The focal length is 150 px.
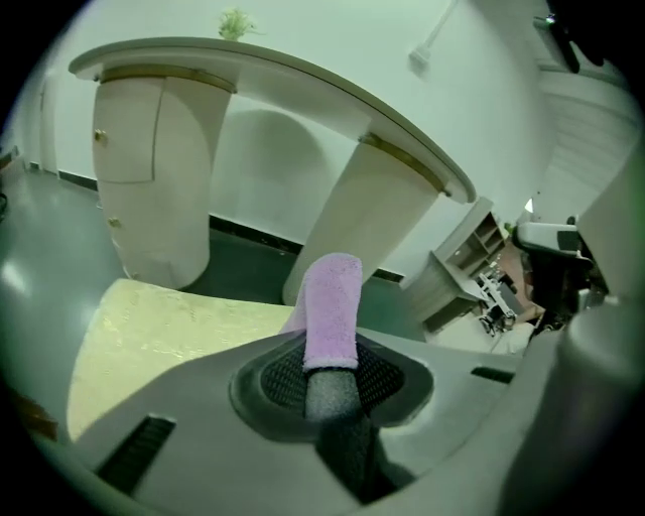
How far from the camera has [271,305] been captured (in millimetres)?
225

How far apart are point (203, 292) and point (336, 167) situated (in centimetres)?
84.4

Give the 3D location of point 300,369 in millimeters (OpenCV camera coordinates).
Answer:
(-14, 69, 80)

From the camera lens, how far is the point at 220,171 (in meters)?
0.62

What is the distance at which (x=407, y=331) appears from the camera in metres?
1.01

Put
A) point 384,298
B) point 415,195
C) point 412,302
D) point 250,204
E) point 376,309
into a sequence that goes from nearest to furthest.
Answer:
point 415,195, point 250,204, point 376,309, point 384,298, point 412,302

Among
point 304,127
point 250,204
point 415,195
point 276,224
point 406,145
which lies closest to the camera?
point 406,145

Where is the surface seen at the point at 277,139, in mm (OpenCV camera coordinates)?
(-211, -533, 575)

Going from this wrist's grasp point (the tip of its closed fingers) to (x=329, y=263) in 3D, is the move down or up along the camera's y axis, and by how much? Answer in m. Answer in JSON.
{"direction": "up", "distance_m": 0.048}

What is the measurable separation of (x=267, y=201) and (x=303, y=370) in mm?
829

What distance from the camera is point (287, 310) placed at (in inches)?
9.10

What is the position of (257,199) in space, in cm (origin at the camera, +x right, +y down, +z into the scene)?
(-35.6, -30.9, 74.7)

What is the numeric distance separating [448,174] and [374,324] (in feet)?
3.03

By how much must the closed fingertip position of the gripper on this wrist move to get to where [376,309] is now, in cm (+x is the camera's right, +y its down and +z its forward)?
(36.4, 32.6, 90.6)

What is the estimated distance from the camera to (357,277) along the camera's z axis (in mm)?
108

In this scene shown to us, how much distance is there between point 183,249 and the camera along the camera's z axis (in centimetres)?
41.2

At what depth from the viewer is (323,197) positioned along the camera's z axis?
783 mm

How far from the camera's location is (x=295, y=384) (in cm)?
7.3

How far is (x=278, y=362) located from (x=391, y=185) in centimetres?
36.5

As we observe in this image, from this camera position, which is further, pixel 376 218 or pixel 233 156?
pixel 233 156

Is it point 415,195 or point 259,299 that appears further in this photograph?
point 259,299

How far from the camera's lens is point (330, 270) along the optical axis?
106 millimetres

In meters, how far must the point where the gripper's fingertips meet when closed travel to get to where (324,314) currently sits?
0.03

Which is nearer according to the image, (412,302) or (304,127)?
(304,127)

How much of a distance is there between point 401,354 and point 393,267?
1296 millimetres

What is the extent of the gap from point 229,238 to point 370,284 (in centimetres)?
105.6

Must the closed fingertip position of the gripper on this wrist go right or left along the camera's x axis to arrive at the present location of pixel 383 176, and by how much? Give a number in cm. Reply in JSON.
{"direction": "right", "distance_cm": 12.5}
